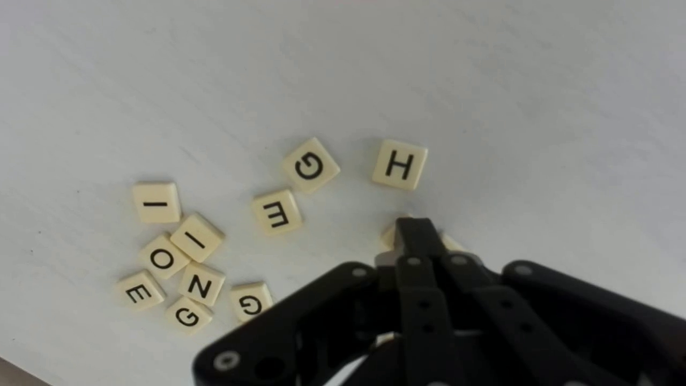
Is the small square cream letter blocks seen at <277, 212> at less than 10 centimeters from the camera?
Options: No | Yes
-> No
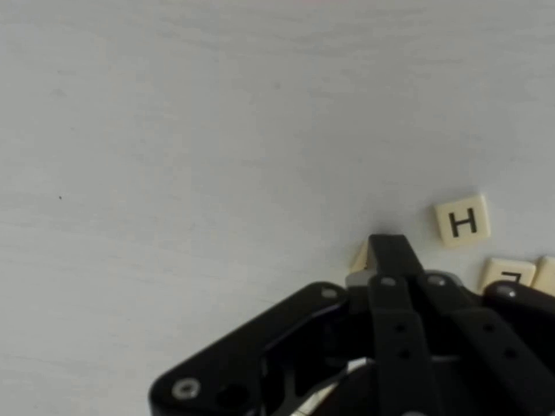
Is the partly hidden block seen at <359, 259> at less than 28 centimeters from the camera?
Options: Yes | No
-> Yes
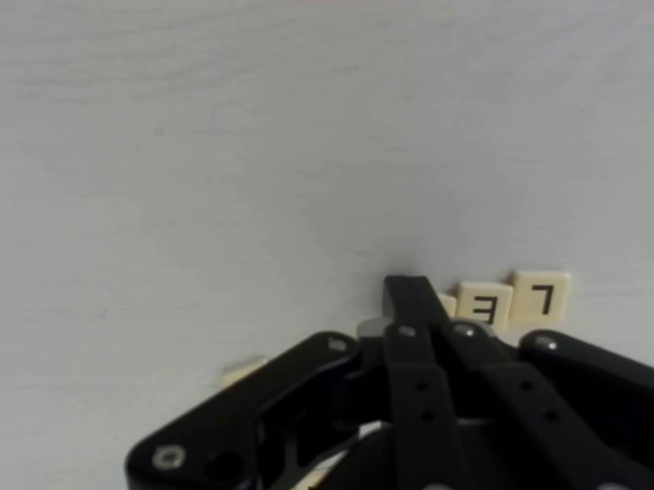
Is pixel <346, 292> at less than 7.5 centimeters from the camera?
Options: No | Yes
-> No
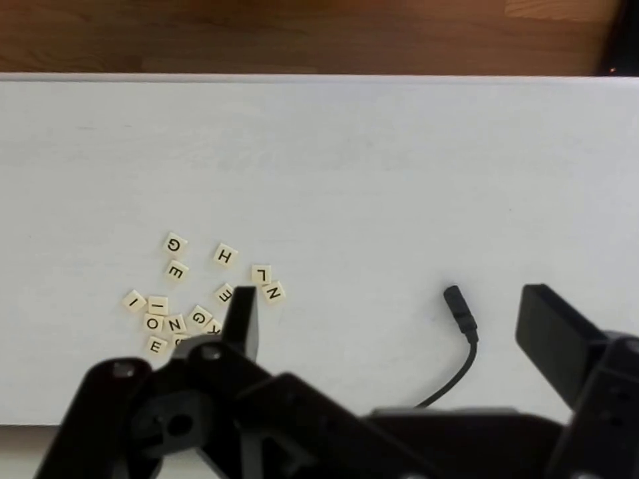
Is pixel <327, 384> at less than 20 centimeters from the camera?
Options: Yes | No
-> No
